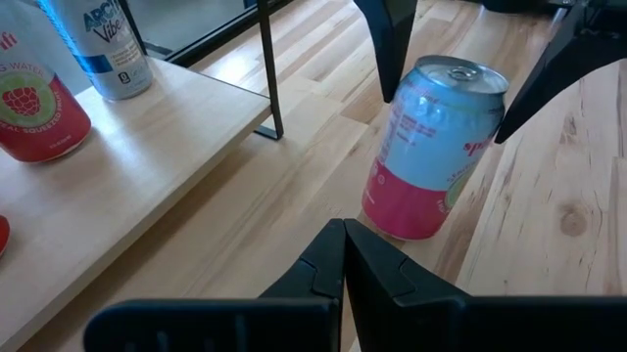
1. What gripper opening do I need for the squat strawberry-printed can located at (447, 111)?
around 58mm
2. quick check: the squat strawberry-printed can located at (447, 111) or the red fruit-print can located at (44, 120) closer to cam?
the squat strawberry-printed can
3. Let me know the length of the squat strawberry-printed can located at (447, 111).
around 126mm
